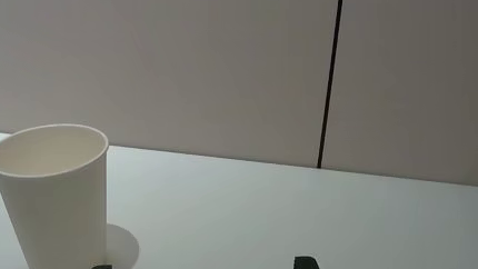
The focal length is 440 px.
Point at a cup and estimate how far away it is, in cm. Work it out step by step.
Position in the image: (58, 198)
Edges: (12, 222), (104, 184)
Apparent size = √((104 − 12)² + (222 − 184)²) = 100 px
Actual size ≈ 7.1 cm
Distance = focal length × actual size / apparent size = 440 × 7.1 / 100 = 31.2 cm
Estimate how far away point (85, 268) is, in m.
0.342
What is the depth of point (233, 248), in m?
0.384
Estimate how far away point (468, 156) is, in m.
0.451
